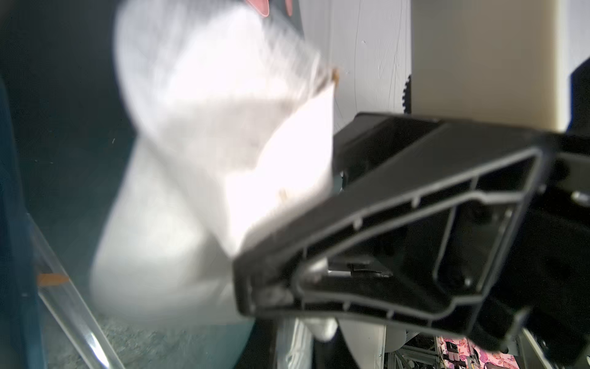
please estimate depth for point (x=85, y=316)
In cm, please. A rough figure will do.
About 15 cm
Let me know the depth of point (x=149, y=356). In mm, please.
About 178 mm
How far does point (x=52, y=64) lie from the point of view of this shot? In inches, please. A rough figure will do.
About 6 in
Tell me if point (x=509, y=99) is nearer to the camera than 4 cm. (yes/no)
No
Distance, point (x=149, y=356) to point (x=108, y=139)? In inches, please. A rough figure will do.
About 7 in
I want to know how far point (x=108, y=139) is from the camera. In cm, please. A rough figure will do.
About 18 cm
